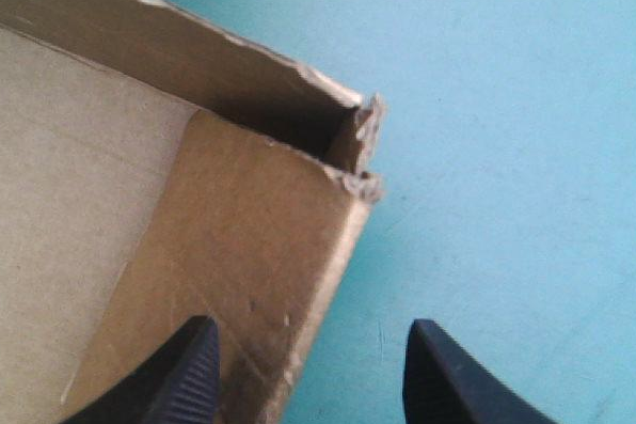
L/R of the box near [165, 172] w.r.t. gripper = Left
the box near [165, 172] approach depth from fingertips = 98 millimeters
